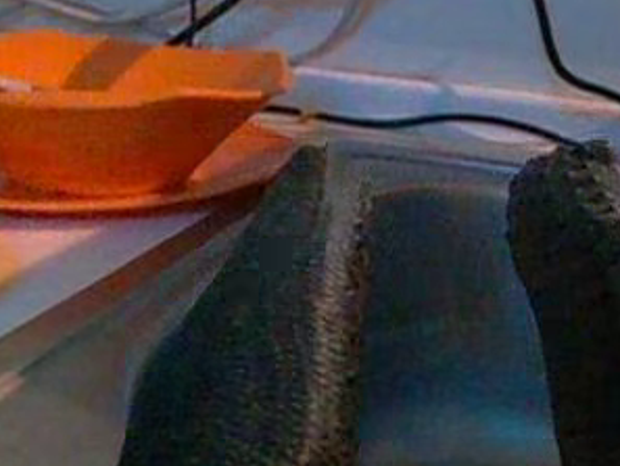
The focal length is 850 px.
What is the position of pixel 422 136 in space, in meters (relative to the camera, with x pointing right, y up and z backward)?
(0.075, 0.064, -0.550)

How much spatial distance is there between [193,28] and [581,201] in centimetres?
48.7

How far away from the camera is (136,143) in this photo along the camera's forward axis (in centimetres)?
36.1

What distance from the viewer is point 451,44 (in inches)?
21.93

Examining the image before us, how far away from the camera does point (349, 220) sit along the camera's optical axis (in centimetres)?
8.6

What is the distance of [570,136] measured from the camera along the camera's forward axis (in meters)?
0.531

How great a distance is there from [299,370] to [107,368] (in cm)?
19.9

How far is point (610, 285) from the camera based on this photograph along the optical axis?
0.241 feet

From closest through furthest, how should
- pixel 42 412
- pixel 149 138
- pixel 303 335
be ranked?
1. pixel 303 335
2. pixel 42 412
3. pixel 149 138

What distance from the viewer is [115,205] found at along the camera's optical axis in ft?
1.229

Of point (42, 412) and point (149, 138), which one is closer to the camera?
point (42, 412)

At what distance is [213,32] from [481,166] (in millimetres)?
225

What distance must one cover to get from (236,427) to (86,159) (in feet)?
1.043

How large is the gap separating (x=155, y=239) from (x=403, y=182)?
0.161 metres

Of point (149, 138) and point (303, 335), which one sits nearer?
point (303, 335)

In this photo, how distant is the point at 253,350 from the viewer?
68mm

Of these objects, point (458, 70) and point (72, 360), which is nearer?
point (72, 360)

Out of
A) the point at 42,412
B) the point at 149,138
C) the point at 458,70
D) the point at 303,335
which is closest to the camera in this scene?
the point at 303,335

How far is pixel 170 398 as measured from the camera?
6.8cm

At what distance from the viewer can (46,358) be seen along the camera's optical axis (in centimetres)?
25.6

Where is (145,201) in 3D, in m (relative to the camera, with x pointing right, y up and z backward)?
(-0.072, 0.015, -0.380)

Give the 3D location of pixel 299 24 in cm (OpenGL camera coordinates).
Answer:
(-0.7, 14.8, -58.6)
